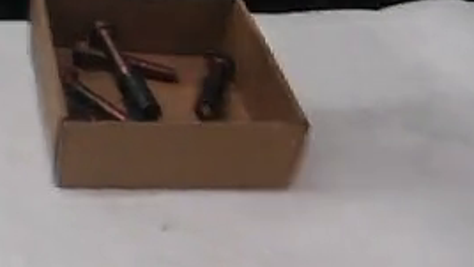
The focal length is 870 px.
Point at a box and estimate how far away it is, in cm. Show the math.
Position in the image: (177, 154)
Opposite edges: (38, 84), (287, 84)
Apparent size = 287 - 38 = 249 px
Actual size ≈ 15.4 cm
Depth = focal length * actual size / apparent size = 870 * 15.4 / 249 = 53.8 cm
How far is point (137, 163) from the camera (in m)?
0.50
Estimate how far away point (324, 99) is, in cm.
63.7
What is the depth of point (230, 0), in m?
0.62
